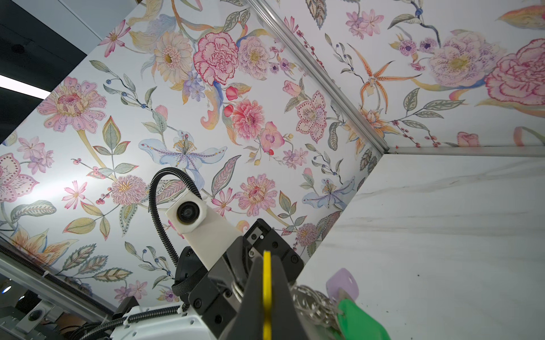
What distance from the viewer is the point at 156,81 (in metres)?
0.60

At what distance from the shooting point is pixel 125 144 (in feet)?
1.94

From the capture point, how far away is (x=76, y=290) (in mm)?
563

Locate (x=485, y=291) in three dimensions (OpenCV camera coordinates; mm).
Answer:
(376, 210, 325)

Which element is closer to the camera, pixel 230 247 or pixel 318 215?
pixel 230 247

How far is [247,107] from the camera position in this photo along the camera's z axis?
674 mm

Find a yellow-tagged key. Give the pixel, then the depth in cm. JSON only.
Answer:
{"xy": [267, 294], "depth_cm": 7.6}

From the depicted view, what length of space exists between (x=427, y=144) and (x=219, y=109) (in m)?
0.70

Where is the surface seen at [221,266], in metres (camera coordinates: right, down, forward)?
(-0.038, 0.086, 0.164)

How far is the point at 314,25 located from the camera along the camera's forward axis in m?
0.58

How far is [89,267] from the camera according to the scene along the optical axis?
0.59 meters

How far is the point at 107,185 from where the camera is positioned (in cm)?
58.6

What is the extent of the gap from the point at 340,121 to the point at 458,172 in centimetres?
37.9

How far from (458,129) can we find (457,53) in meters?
0.21

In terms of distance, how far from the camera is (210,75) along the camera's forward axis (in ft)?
2.10

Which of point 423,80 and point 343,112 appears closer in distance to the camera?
point 423,80

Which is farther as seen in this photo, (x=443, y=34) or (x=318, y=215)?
(x=318, y=215)

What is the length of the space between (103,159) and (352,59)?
2.662 ft
